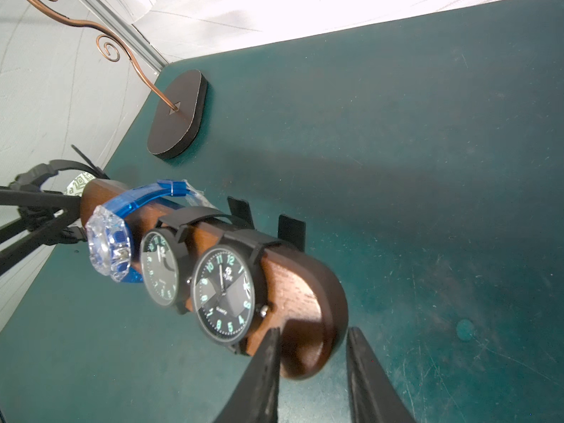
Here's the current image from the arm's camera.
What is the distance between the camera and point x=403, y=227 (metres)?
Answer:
0.233 m.
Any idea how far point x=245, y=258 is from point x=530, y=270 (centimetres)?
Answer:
22.6 cm.
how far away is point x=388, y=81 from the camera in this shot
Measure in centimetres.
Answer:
31.3 cm.
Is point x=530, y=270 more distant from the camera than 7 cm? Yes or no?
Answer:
Yes.
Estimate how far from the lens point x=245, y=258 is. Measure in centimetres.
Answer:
10.7 cm.
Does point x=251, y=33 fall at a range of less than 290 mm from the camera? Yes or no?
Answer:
No.
